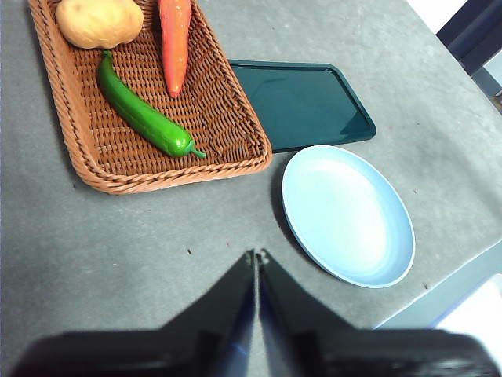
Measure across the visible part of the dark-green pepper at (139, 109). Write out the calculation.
Real span ≈ 14.0 cm
Edges: (98, 67), (185, 156)
Apparent span = √((185 − 98)² + (156 − 67)²) = 124 px
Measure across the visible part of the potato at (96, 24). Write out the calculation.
Real span ≈ 9.0 cm
Edges: (58, 24), (142, 24)
Apparent span = 142 − 58 = 84 px
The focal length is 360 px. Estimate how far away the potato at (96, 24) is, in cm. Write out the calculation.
Depth = focal length × real span / apparent span = 360 × 9.0 / 84 = 38.6 cm
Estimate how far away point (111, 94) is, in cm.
37.5
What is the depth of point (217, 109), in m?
0.425
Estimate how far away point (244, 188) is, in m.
0.425
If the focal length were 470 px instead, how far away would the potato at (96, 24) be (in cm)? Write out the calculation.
Depth = focal length × real span / apparent span = 470 × 9.0 / 84 = 50.4 cm
